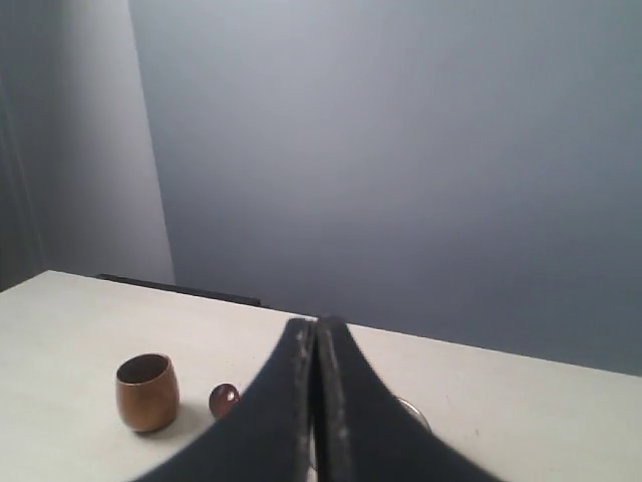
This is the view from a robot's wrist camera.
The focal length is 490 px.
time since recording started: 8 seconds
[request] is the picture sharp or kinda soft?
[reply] it's a bit soft and low on fine detail.
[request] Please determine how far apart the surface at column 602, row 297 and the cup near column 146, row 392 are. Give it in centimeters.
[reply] Approx. 81.6 cm
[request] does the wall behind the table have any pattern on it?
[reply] no, it looks plain with just some smooth shading.
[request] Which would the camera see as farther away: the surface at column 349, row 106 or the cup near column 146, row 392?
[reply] The surface at column 349, row 106
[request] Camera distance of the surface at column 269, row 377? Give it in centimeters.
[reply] Approx. 8.7 cm
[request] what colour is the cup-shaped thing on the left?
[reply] reddish brown
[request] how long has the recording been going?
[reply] it's been going for 8 seconds.
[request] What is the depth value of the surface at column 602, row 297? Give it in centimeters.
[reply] Approx. 93.8 cm
